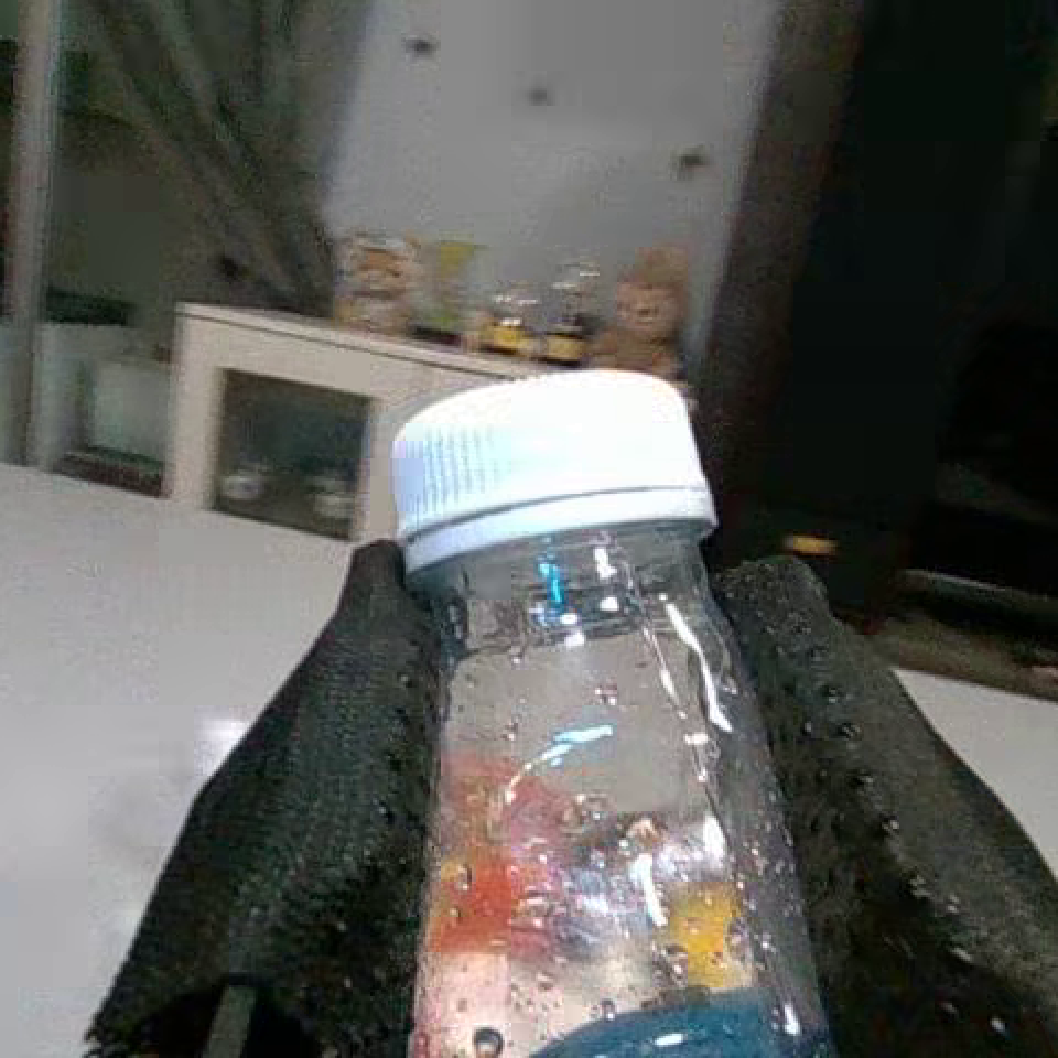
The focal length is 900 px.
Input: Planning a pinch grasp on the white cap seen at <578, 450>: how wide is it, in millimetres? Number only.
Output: 15
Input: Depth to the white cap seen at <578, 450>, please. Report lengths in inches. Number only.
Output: 3.3
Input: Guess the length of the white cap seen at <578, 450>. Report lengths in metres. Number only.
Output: 0.031
